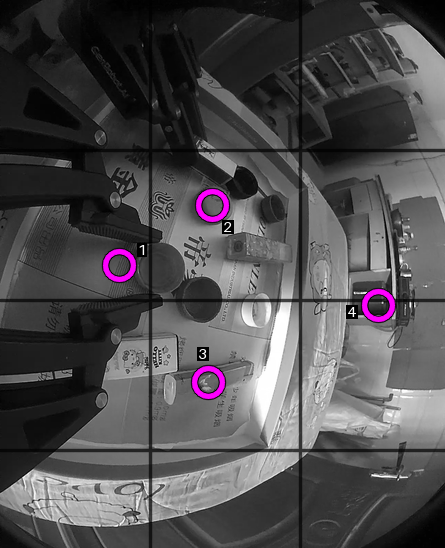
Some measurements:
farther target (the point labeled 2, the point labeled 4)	the point labeled 4
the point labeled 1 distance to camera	119 millimetres
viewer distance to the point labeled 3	135 millimetres
